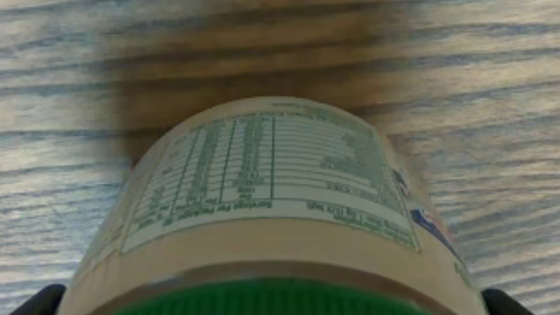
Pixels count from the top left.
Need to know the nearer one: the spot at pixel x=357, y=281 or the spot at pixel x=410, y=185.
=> spot at pixel x=357, y=281
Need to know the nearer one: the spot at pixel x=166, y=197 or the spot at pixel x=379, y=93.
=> spot at pixel x=166, y=197
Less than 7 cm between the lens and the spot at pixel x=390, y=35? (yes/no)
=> No.
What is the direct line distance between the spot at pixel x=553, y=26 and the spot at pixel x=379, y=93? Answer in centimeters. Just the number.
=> 3.7
